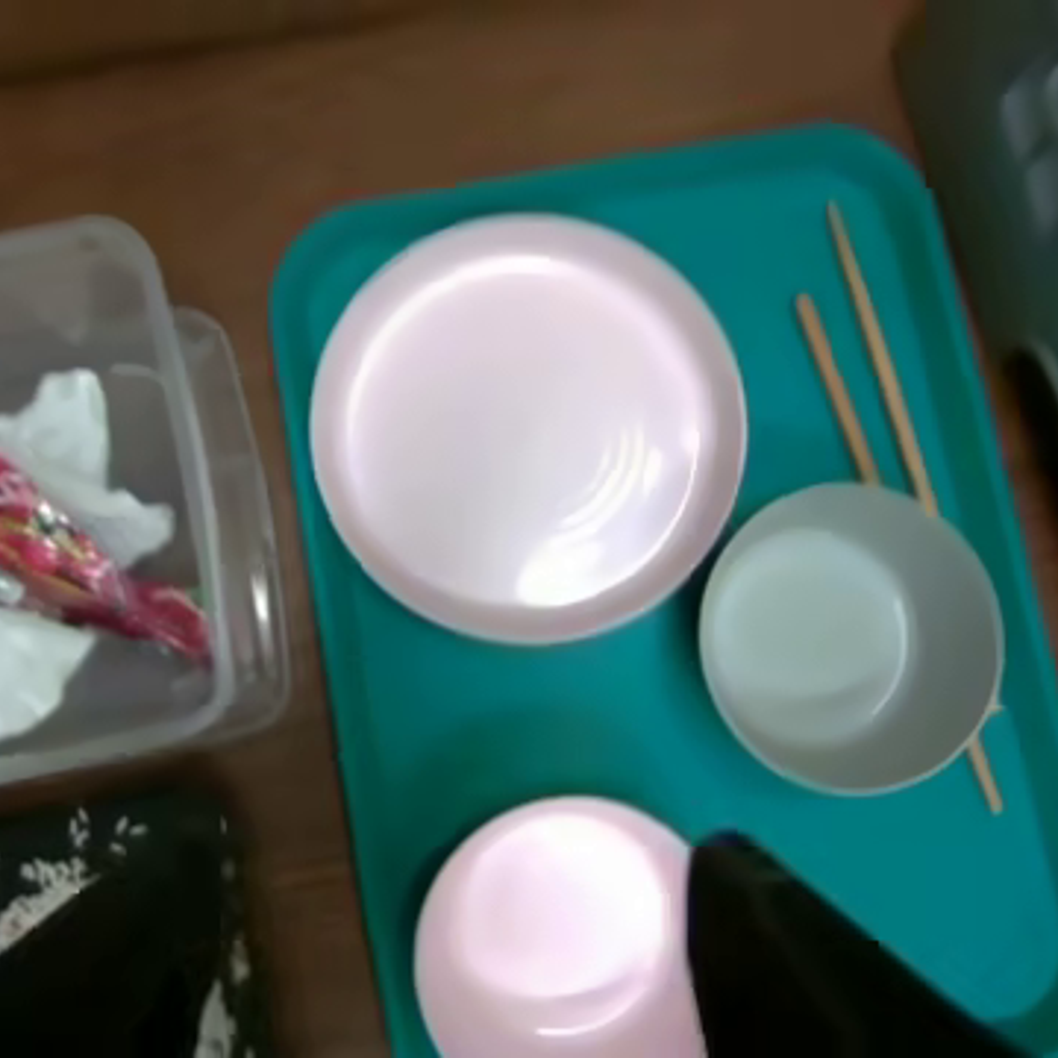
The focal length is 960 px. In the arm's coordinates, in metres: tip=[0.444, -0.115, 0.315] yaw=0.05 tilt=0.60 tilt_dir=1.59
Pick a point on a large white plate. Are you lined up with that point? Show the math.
Large white plate: at (530, 436)
Where the gripper would land if lowered straight down: (438, 712)
Offset right in the image ≈ 0.039 m
Offset up in the image ≈ 0.122 m
Image right, in the arm's axes = (cos(yaw), sin(yaw)) = (cos(0.05), sin(0.05)) = (0.999, 0.050)
Image up, in the arm's axes = (-sin(yaw), cos(yaw)) = (-0.050, 0.999)
Move = offset right × image right + offset up × image up = 0.039 × (0.999, 0.050) + 0.122 × (-0.050, 0.999) = (0.033, 0.124) m
New position = tip + move = (0.444, -0.115) + (0.033, 0.124) = (0.477, 0.009) m
Length of the move = √(0.033² + 0.124²) = 0.128 m
Lined up (within 0.02 m)? 0.128 ≥ 0.02, so no
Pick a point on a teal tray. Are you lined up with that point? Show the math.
Teal tray: at (486, 724)
Where the gripper would land if lowered straight down: (438, 712)
Offset right in the image ≈ 0.021 m
Offset up in the image ≈ -0.005 m
Image right, in the arm's axes = (cos(yaw), sin(yaw)) = (cos(0.05), sin(0.05)) = (0.999, 0.050)
Image up, in the arm's axes = (-sin(yaw), cos(yaw)) = (-0.050, 0.999)
Move = offset right × image right + offset up × image up = 0.021 × (0.999, 0.050) + (-0.005) × (-0.050, 0.999) = (0.021, -0.004) m
New position = tip + move = (0.444, -0.115) + (0.021, -0.004) = (0.465, -0.119) m
Length of the move = √(0.021² + (-0.004)²) = 0.021 m
Lined up (within 0.02 m)? 0.021 ≥ 0.02, so no
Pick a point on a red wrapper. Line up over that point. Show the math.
Red wrapper: at (7, 545)
Where the gripper would land if lowered straight down: (438, 712)
Offset right in the image ≈ -0.169 m
Offset up in the image ≈ 0.065 m
Image right, in the arm's axes = (cos(yaw), sin(yaw)) = (cos(0.05), sin(0.05)) = (0.999, 0.050)
Image up, in the arm's axes = (-sin(yaw), cos(yaw)) = (-0.050, 0.999)
Move = offset right × image right + offset up × image up = -0.169 × (0.999, 0.050) + 0.065 × (-0.050, 0.999) = (-0.172, 0.056) m
New position = tip + move = (0.444, -0.115) + (-0.172, 0.056) = (0.272, -0.059) m
Length of the move = √((-0.172)² + 0.056²) = 0.181 m
Already lined up (within 0.02 m)? 0.181 ≥ 0.02, so no
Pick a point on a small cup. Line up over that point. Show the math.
Small cup: at (850, 627)
Where the gripper would land if lowered straight down: (438, 712)
Offset right in the image ≈ 0.178 m
Offset up in the image ≈ 0.038 m
Image right, in the arm's axes = (cos(yaw), sin(yaw)) = (cos(0.05), sin(0.05)) = (0.999, 0.050)
Image up, in the arm's axes = (-sin(yaw), cos(yaw)) = (-0.050, 0.999)
Move = offset right × image right + offset up × image up = 0.178 × (0.999, 0.050) + 0.038 × (-0.050, 0.999) = (0.176, 0.047) m
New position = tip + move = (0.444, -0.115) + (0.176, 0.047) = (0.620, -0.068) m
Length of the move = √(0.176² + 0.047²) = 0.182 m
Already lined up (within 0.02 m)? 0.182 ≥ 0.02, so no
